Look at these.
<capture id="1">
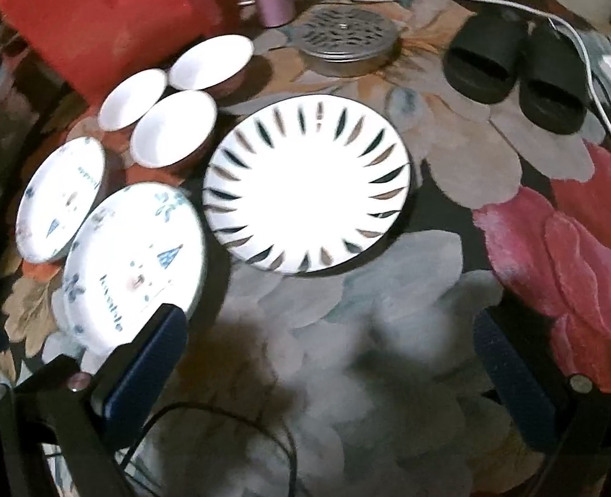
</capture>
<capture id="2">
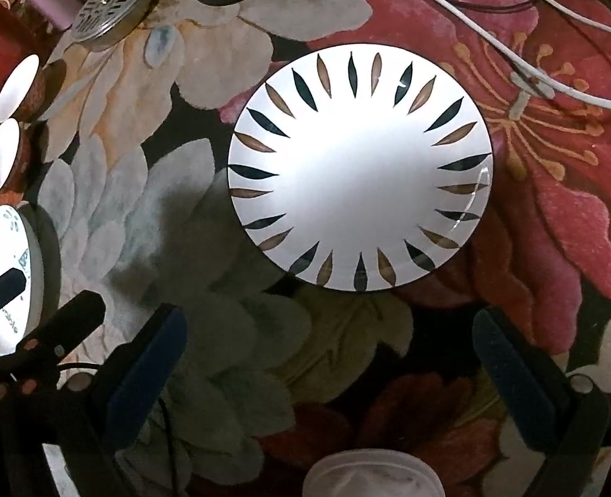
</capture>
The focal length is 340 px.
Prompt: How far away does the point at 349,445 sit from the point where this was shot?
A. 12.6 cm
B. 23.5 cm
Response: B.

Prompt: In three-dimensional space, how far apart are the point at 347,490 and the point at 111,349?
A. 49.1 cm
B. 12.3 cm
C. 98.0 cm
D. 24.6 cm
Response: D.

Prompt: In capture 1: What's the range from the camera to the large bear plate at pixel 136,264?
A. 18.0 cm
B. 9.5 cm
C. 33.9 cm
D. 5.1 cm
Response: C.

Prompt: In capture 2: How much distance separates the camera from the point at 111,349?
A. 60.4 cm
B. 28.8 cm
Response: B.

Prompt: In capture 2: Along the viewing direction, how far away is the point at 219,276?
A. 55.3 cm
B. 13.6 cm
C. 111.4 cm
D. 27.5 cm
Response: D.

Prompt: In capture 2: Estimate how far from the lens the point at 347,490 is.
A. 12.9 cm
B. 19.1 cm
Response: B.

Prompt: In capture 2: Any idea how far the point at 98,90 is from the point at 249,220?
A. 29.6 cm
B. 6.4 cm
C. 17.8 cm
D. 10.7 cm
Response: A.

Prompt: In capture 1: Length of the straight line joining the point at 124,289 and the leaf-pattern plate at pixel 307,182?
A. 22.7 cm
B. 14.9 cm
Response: A.

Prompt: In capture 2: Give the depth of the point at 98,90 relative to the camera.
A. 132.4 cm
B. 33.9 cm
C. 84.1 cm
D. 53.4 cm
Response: B.

